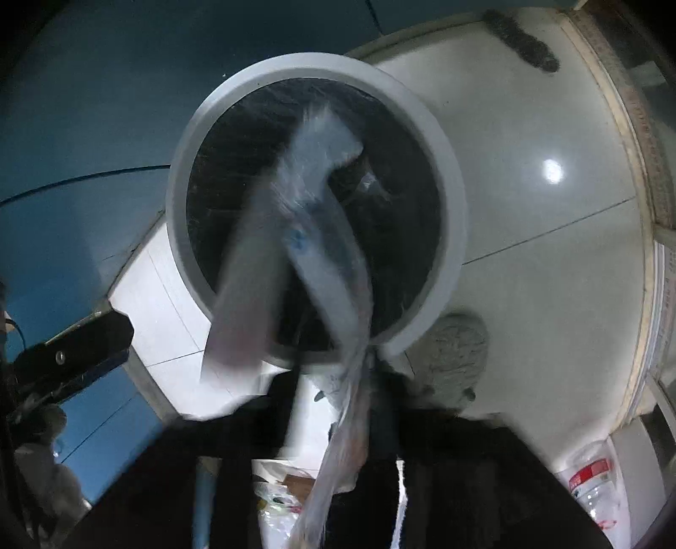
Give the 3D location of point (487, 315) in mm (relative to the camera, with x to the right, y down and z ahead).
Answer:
(181, 36, 276)

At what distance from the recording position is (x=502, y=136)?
209 millimetres

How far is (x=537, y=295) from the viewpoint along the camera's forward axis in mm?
247

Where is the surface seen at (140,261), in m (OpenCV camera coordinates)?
(-0.468, -0.059, 0.478)

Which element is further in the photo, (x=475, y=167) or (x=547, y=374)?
(x=547, y=374)

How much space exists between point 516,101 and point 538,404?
42.7 cm

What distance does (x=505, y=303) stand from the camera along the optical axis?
264mm

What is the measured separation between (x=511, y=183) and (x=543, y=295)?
0.458 ft

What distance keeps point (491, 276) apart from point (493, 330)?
0.07 metres

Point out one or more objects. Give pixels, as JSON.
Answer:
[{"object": "clear plastic wrapper", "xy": [321, 220]}, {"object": "box", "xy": [245, 296]}]

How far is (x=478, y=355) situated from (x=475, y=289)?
9.4 cm

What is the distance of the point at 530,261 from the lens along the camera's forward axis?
0.24 meters

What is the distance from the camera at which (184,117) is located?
210 mm

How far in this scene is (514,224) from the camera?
0.781 feet

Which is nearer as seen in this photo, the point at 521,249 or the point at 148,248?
the point at 521,249

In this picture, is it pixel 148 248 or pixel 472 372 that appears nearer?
pixel 472 372

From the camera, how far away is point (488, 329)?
0.28 metres

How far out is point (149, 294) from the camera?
0.51 metres
